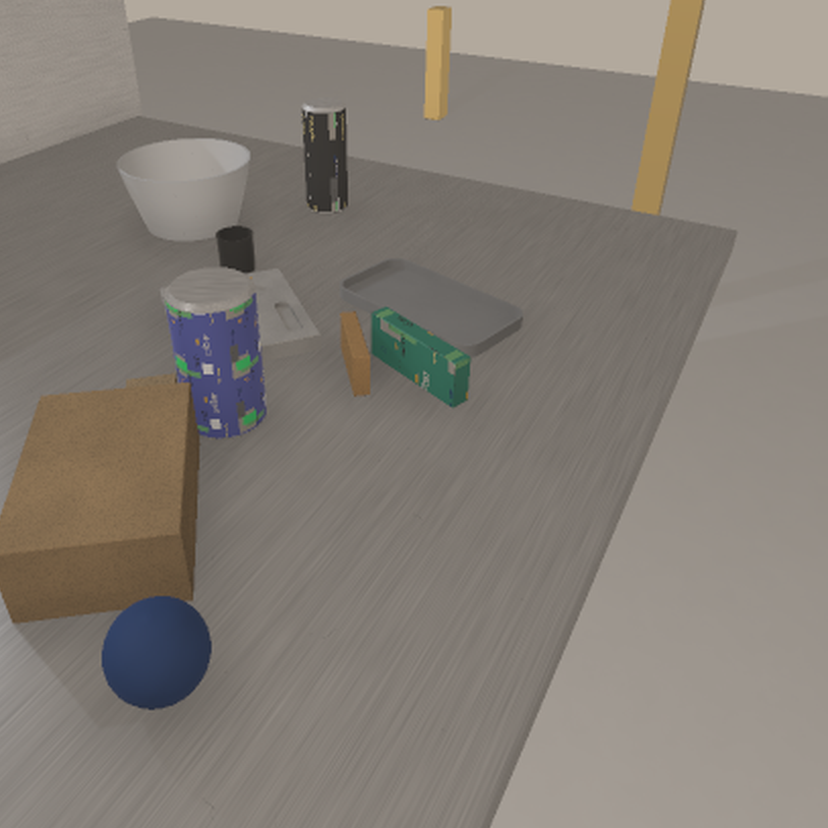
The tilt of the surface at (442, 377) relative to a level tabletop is 90°.
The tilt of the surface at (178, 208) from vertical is 16°.
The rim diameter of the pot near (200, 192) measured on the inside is 15.0 cm.
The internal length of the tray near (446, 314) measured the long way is 17.4 cm.
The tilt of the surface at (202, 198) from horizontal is 75°.
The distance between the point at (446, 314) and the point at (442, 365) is 14.4 cm.
